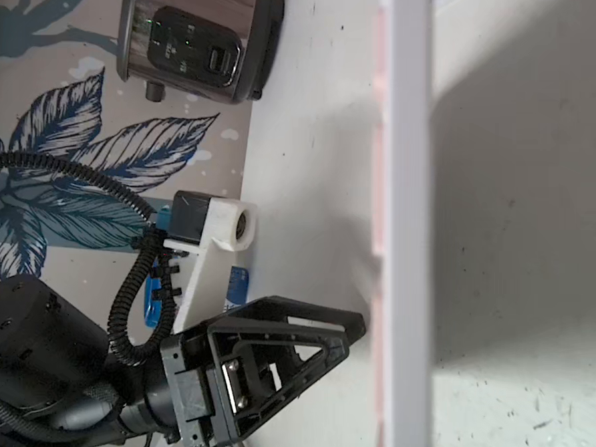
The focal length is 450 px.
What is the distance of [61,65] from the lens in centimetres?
72.4

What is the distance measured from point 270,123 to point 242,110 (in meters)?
0.18

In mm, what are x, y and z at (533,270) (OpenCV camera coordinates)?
(113, 21, 198)

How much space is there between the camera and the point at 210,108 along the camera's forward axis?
786 millimetres

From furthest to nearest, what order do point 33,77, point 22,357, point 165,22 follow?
point 33,77 > point 165,22 > point 22,357

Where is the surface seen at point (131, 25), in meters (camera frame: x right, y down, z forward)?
(-0.180, -0.212, 0.575)

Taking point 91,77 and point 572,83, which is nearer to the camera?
point 572,83

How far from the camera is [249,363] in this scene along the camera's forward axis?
0.918ft

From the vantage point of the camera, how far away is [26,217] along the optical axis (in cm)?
72.9

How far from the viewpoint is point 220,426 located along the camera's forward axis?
275 millimetres

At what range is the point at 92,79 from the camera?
0.74 meters

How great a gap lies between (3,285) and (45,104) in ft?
1.58

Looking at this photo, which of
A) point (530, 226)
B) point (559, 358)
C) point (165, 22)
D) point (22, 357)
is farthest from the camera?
point (165, 22)

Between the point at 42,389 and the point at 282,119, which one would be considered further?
the point at 282,119

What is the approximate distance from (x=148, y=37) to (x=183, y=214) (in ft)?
1.12

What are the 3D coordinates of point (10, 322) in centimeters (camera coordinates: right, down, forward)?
(-15.0, 5.0, 29.1)

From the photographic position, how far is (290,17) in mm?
598

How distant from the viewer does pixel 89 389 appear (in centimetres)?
31.1

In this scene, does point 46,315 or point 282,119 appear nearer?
point 46,315

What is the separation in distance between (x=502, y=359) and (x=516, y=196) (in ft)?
0.25

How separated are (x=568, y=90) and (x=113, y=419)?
1.045 feet

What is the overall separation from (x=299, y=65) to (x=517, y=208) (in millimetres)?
384

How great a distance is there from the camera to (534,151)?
201 mm
